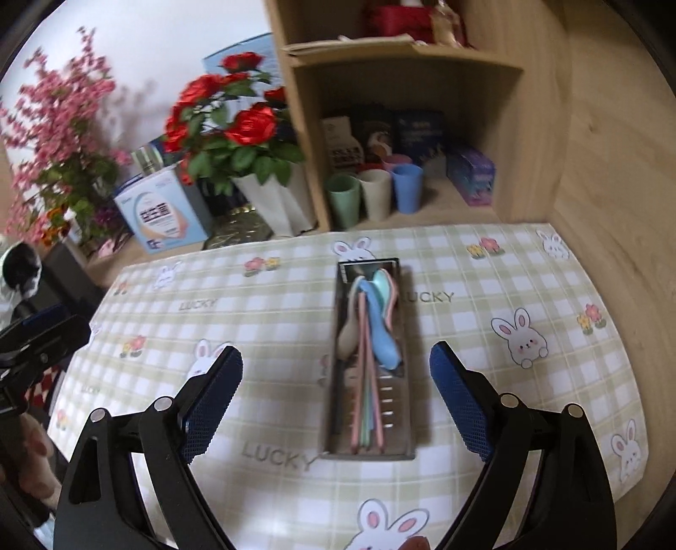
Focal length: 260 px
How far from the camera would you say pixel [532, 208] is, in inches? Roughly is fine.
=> approximately 17in
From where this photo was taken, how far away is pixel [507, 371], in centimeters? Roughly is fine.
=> approximately 27cm
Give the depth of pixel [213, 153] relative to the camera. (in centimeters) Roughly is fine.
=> approximately 37cm
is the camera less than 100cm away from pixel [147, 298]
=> yes
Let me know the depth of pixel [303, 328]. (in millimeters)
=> approximately 382mm
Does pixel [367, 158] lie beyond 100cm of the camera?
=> no
